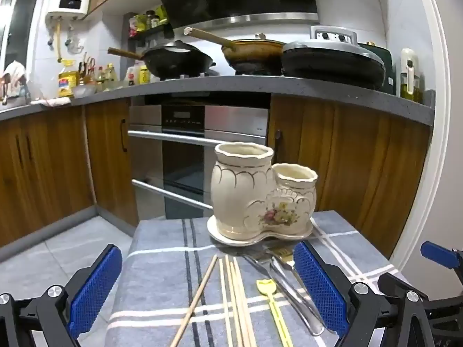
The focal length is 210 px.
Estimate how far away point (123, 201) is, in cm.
104.7
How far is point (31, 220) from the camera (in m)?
0.889
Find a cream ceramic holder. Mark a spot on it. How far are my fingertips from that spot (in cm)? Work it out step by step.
Where the fingertips would meet: pixel (208, 241), depth: about 13.1 cm
Cream ceramic holder: pixel (257, 195), depth: about 28.1 cm
Ahead = object depth - fingertip depth = 28.1 - 13.1 = 15.0 cm
Right of the fingertips: about 6.5 cm
Down from the fingertips: about -2.1 cm
Straight-line distance = sqrt(ahead^2 + right^2 + down^2) = sqrt(15.0^2 + 6.5^2 + (-2.1)^2) = 16.5 cm
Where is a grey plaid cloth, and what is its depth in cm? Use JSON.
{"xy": [153, 268], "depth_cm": 27.7}
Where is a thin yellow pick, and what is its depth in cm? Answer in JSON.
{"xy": [282, 328], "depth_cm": 18.3}
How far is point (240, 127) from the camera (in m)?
0.580
